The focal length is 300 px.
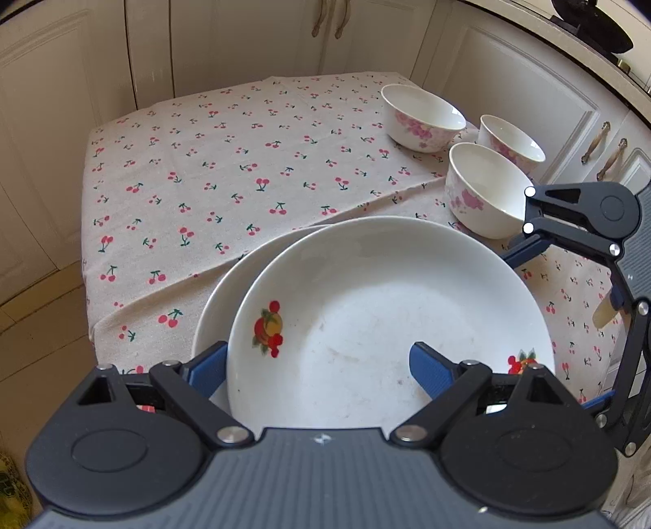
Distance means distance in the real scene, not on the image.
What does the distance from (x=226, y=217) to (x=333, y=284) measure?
11.4 cm

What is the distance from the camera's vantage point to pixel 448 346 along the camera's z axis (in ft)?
0.572

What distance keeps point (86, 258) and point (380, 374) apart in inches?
9.54

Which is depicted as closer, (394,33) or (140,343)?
(140,343)

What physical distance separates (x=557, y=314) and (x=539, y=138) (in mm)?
642

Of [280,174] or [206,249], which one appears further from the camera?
[280,174]

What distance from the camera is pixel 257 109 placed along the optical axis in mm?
340

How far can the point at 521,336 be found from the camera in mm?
156

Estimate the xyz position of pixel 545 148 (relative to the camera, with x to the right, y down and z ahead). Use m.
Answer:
(0.594, -0.334, 0.594)

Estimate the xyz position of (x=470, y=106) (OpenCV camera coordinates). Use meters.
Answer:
(0.446, -0.505, 0.733)

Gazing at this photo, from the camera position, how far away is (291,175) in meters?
0.277

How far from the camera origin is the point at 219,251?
219mm

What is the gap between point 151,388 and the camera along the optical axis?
0.279 ft

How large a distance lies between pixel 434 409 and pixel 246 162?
273mm

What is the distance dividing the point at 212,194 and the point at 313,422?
0.203 metres

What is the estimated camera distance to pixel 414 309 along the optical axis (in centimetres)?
18.7

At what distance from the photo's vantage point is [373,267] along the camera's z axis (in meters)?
0.192

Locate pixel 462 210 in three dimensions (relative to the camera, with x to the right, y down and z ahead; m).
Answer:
(0.129, -0.058, 0.254)

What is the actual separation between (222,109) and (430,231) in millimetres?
305

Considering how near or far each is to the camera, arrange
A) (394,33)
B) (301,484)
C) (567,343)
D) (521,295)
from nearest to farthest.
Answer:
(301,484) < (521,295) < (567,343) < (394,33)

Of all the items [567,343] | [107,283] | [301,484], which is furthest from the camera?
[567,343]

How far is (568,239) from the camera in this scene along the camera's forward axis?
5.37 inches

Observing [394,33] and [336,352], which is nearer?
[336,352]
